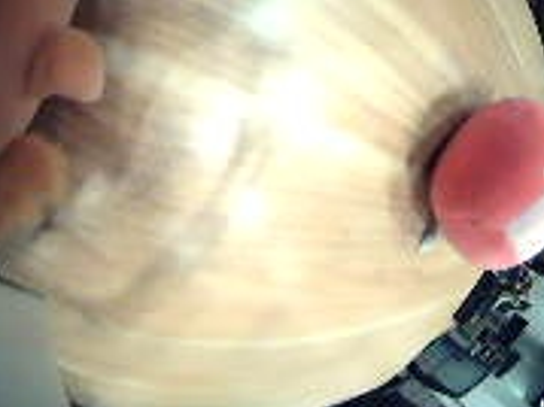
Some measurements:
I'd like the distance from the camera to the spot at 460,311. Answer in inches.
20.1 inches.
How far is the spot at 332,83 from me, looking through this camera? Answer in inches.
3.7 inches.
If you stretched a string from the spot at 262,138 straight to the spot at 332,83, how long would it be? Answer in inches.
1.7 inches.
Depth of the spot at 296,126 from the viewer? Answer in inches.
3.9 inches.
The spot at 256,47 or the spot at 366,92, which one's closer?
The spot at 256,47.
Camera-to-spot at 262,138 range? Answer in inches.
3.9 inches.
